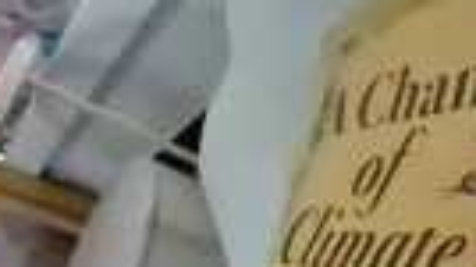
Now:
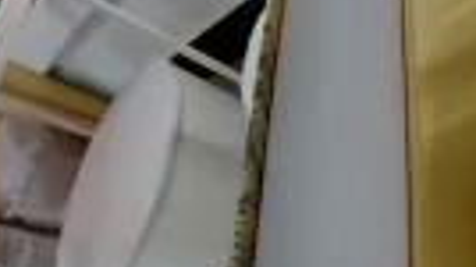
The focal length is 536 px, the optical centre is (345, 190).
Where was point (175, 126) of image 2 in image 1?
[152, 211]
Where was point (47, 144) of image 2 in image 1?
[41, 242]
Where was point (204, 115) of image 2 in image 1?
[178, 205]
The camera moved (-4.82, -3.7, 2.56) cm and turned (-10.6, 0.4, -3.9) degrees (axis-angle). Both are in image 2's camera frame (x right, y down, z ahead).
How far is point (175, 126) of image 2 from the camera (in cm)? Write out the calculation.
Same point in image 1: (152, 211)
Lens distortion: too large to triangulate
Depth: about 69.7 cm
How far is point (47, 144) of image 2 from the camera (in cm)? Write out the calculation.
Same point in image 1: (41, 242)
Lens distortion: too large to triangulate
Depth: about 117.8 cm
